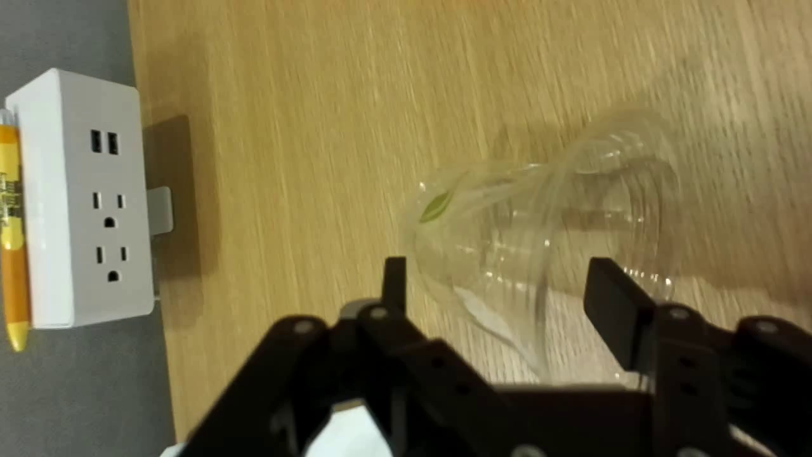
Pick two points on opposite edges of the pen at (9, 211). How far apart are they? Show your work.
True size ≈ 14.4 cm
Opposite edges: (4, 109), (18, 351)
Size in the image = √((18 − 4)² + (351 − 109)²) = 242 px
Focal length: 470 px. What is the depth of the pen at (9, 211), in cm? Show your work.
Depth = focal length × true size ÷ size in the image = 470 × 14.4 ÷ 242 = 28.0 cm
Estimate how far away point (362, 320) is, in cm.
11.8
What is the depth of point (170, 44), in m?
0.350
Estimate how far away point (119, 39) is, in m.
0.460
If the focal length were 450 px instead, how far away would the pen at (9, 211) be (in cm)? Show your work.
Depth = focal length × true size ÷ size in the image = 450 × 14.4 ÷ 242 = 26.8 cm
